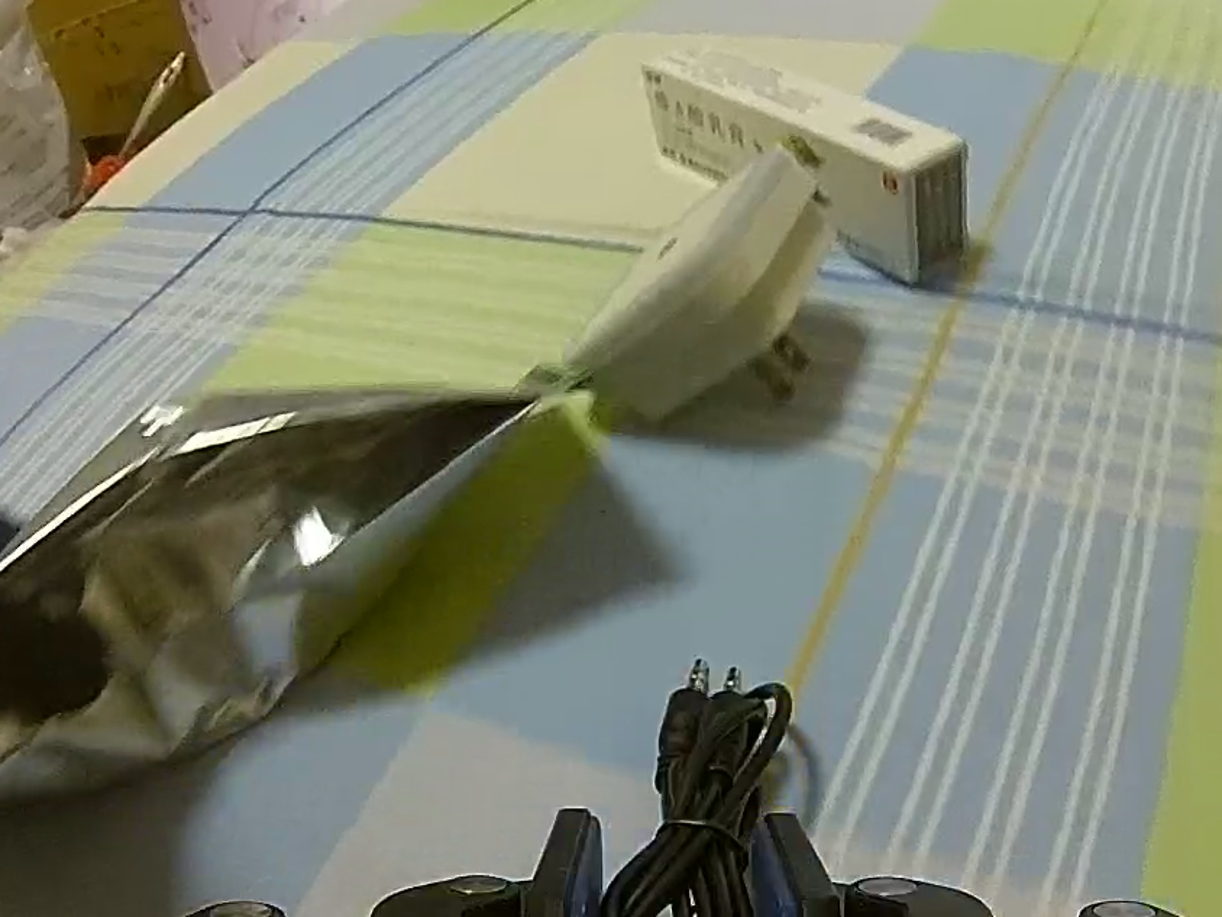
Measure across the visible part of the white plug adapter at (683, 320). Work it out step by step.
True span ≈ 7.3 cm
Edge pixels: (600, 397), (819, 197)
Span in the image = √((819 − 600)² + (397 − 197)²) = 297 px
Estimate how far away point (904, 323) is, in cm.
28.8
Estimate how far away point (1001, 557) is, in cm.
23.0
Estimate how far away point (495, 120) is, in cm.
41.4
